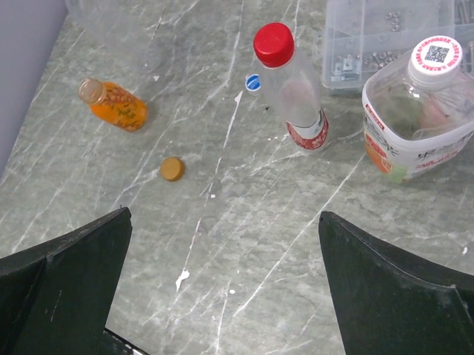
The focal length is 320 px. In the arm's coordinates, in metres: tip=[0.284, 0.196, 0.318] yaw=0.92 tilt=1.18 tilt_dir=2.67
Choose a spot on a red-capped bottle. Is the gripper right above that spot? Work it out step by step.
Red-capped bottle: pixel (289, 78)
Where the gripper would land: (323, 247)
Error right in the image ≈ 0.009 m (as if seen from straight overhead; perspective puts the point's pixel left of the landing spot)
Error up in the image ≈ 0.137 m
Image right, in the arm's axes = (cos(yaw), sin(yaw)) = (cos(0.92), sin(0.92)) = (0.606, 0.796)
Image up, in the arm's axes = (-sin(yaw), cos(yaw)) = (-0.796, 0.606)
Move = error right · image right + error up · image up = 0.009 · (0.606, 0.796) + 0.137 · (-0.796, 0.606) = (-0.104, 0.090) m
Target = tip + move = (0.284, 0.196) + (-0.104, 0.090) = (0.180, 0.286) m
Distance to move = √((-0.104)² + 0.090²) = 0.138 m
Lined up (within 0.02 m)? 0.138 ≥ 0.02, so no
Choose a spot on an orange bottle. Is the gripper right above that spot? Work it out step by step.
Orange bottle: pixel (117, 106)
Where the gripper would land: (323, 247)
Error right in the image ≈ -0.298 m
Error up in the image ≈ 0.224 m
Image right, in the arm's axes = (cos(yaw), sin(yaw)) = (cos(0.92), sin(0.92)) = (0.606, 0.796)
Image up, in the arm's axes = (-sin(yaw), cos(yaw)) = (-0.796, 0.606)
Move = error right · image right + error up · image up = -0.298 · (0.606, 0.796) + 0.224 · (-0.796, 0.606) = (-0.359, -0.101) m
Target = tip + move = (0.284, 0.196) + (-0.359, -0.101) = (-0.075, 0.095) m
Distance to move = √((-0.359)² + (-0.101)²) = 0.373 m
Lined up (within 0.02 m)? 0.373 ≥ 0.02, so no
